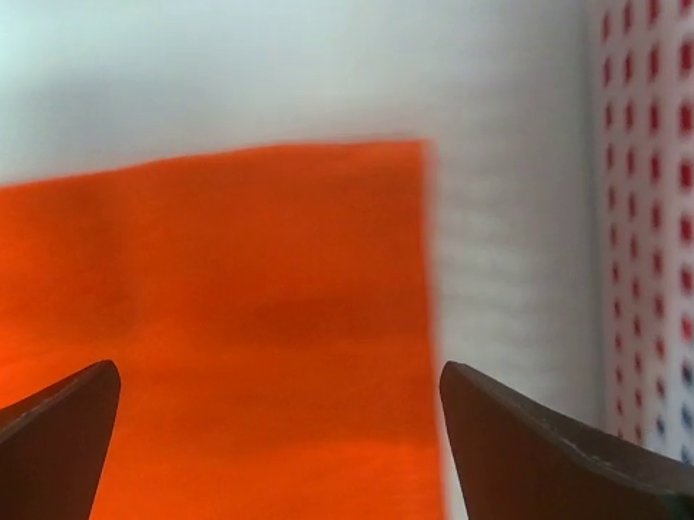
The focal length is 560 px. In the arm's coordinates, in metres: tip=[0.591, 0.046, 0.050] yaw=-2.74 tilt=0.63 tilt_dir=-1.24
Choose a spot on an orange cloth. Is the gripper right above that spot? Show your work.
Orange cloth: pixel (247, 285)
Going straight down, the gripper lands at: (269, 330)
Offset right in the image ≈ -0.007 m
Offset up in the image ≈ 0.015 m
Image right, in the arm's axes = (cos(yaw), sin(yaw)) = (cos(-2.74), sin(-2.74)) = (-0.920, -0.391)
Image up, in the arm's axes = (-sin(yaw), cos(yaw)) = (0.391, -0.920)
Move = offset right × image right + offset up × image up = -0.007 × (-0.920, -0.391) + 0.015 × (0.391, -0.920) = (0.012, -0.011) m
Goal = tip + move = (0.591, 0.046) + (0.012, -0.011) = (0.603, 0.035) m
Distance to move = √(0.012² + (-0.011)²) = 0.016 m
Lined up (within 0.02 m)? 0.016 < 0.02, so yes
